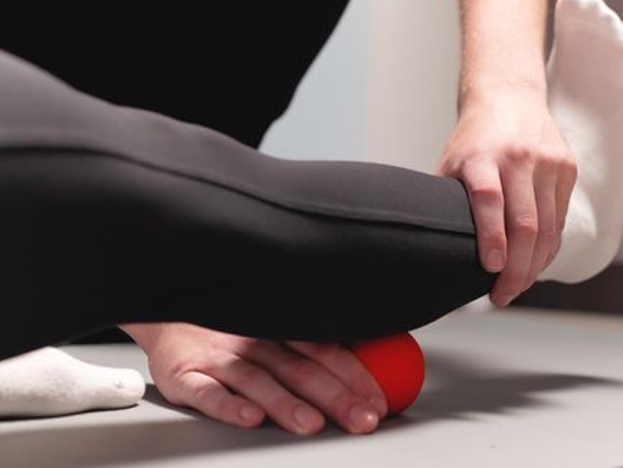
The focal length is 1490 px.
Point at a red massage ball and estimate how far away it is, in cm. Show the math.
Position in the image: (394, 367)
Edges: (377, 339), (412, 403)
Size in pixels = sqrt((412 - 377)^2 + (403 - 339)^2) = 73 px
Physical size: about 4.6 cm
Depth = focal length * physical size / size in pixels = 1490 * 4.6 / 73 = 93.9 cm
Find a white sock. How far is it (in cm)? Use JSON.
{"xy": [596, 127], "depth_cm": 128.8}
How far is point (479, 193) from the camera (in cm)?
95.9
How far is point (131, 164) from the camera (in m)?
0.76
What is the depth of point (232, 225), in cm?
80.5
